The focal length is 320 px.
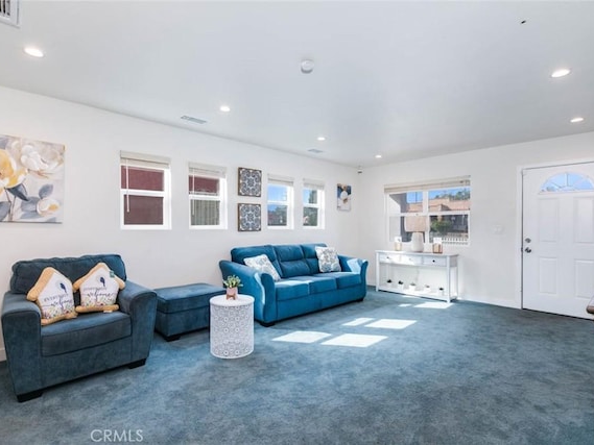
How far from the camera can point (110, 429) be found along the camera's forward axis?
1916 millimetres

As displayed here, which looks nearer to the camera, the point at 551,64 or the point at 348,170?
the point at 551,64

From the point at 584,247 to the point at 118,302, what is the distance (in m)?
5.68

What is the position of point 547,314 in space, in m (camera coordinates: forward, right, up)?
(4.57, 3.50, -1.28)

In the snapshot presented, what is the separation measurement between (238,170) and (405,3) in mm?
3290

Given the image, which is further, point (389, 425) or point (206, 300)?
point (206, 300)

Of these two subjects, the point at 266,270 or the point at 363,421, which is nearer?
the point at 363,421

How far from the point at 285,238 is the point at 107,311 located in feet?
10.1

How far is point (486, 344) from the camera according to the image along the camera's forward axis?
3.37 m

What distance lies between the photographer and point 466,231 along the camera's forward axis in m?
5.50

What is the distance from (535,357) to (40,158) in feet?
16.7

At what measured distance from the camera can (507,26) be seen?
2.07 m

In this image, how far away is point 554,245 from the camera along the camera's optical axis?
15.1 feet

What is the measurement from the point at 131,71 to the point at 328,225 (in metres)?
4.30

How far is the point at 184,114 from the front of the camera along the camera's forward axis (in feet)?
11.9

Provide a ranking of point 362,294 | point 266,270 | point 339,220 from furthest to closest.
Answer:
1. point 339,220
2. point 362,294
3. point 266,270

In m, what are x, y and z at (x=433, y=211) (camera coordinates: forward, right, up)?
(5.88, 2.48, 0.21)

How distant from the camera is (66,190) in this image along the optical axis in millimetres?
3228

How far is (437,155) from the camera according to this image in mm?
5724

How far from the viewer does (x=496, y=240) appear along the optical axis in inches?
202

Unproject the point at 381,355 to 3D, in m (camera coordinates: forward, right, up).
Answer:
(3.05, 0.80, -1.26)

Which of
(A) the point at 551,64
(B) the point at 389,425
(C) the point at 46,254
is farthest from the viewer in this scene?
(C) the point at 46,254

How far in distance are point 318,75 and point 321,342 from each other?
2601mm
